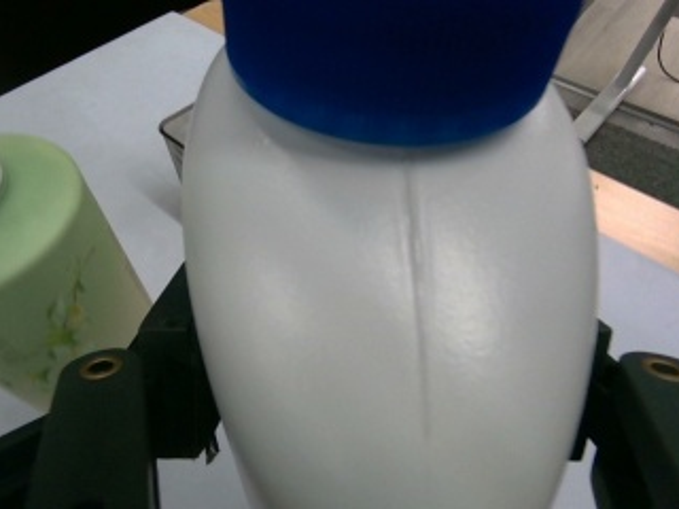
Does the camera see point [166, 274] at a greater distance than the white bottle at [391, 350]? yes
